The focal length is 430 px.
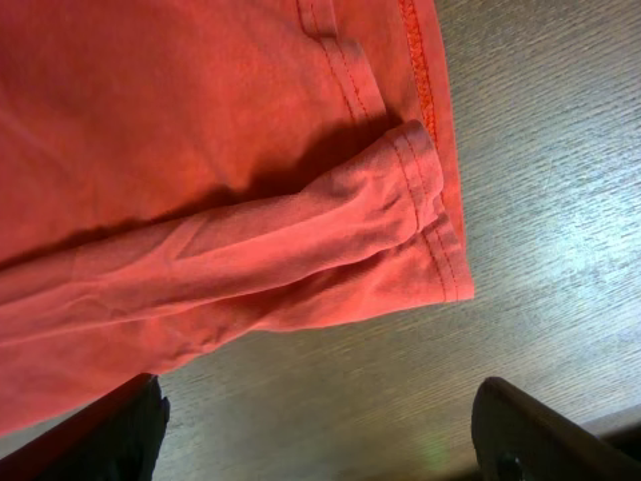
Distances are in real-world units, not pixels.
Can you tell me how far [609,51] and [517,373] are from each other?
0.177 meters

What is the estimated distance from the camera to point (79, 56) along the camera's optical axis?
19.6 cm

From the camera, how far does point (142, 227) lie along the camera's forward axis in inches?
8.69

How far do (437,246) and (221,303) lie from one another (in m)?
0.116

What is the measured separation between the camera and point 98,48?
0.194m

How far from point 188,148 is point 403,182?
10.4cm

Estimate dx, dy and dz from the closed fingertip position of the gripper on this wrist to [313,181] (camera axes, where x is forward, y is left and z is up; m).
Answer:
(0.114, 0.003, 0.063)

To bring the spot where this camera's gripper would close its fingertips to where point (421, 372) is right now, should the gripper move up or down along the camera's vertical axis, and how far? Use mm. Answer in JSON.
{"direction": "down", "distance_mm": 44}

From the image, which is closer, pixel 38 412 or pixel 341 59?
pixel 341 59

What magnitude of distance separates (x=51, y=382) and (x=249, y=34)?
226mm

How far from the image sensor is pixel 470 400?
0.266 meters

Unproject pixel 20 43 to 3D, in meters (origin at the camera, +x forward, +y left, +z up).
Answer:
(0.193, 0.136, 0.089)

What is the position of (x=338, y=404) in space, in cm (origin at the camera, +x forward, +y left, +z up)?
(26.8, -1.1, -10.1)

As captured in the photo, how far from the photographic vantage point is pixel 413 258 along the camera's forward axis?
0.217m

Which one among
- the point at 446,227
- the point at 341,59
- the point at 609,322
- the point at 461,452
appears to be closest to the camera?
the point at 341,59

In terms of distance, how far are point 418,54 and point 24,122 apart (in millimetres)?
190

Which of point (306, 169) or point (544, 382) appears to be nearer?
point (306, 169)

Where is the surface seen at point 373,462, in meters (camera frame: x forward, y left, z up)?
(0.285, -0.035, -0.147)

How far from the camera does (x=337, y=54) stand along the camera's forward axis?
0.634 ft

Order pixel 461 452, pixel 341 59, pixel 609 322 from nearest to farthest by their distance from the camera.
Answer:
pixel 341 59 → pixel 609 322 → pixel 461 452

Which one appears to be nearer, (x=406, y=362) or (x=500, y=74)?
(x=500, y=74)

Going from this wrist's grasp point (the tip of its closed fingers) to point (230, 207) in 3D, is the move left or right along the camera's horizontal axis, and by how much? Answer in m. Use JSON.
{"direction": "left", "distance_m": 0.043}

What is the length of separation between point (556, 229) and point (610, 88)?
70mm

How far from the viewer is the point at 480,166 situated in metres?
0.213

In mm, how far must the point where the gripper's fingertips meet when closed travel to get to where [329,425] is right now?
198

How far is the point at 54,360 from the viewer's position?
0.247 metres

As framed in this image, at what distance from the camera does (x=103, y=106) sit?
8.01 inches
